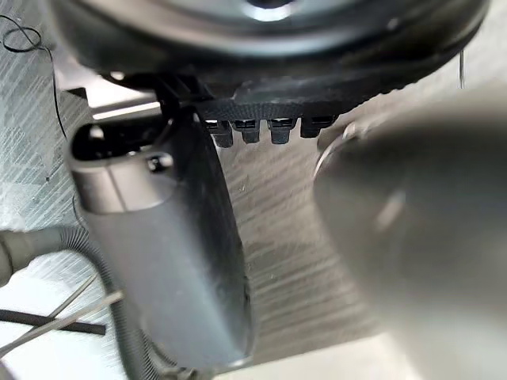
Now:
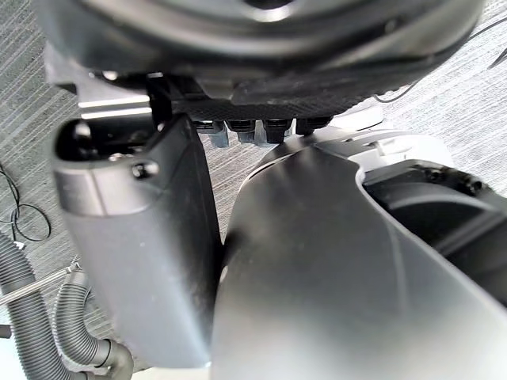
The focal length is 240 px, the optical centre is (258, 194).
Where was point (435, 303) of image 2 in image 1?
out of view
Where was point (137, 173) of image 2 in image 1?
moved
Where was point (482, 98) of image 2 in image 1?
out of view
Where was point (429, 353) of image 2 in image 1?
out of view
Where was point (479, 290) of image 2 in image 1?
out of view
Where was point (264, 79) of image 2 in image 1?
on the gripper
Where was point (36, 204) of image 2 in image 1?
hidden
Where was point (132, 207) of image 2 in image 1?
moved
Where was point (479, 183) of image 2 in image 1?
out of view
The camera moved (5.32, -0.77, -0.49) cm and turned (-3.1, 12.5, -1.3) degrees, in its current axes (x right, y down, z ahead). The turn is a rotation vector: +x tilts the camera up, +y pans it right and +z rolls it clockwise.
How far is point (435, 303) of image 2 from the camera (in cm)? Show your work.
In image 1: out of view, so can't triangulate
Depth ≈ 4.2 cm
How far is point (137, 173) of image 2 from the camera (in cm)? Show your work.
In image 1: it moved, so can't triangulate
Depth ≈ 4.5 cm
